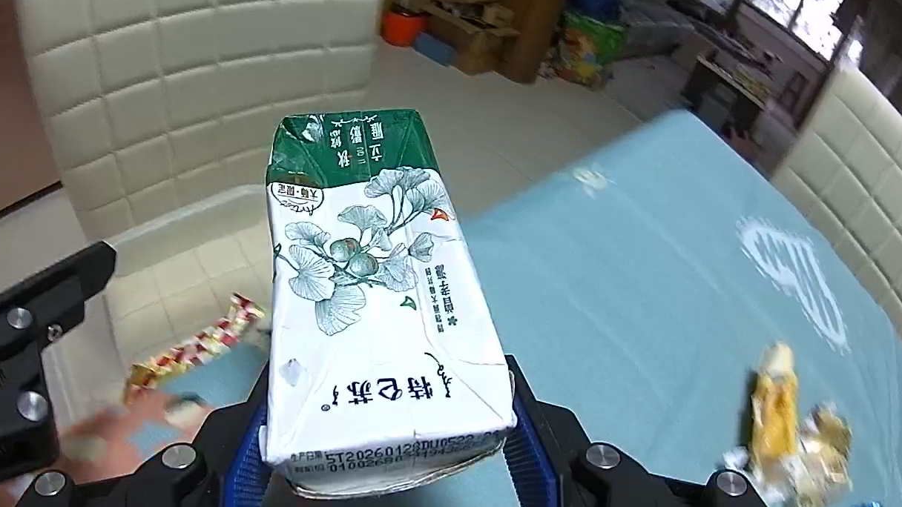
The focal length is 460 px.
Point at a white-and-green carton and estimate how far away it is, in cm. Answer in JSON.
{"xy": [389, 382], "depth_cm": 9.0}
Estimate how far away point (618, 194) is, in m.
0.296
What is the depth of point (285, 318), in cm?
9.7
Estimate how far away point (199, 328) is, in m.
0.512
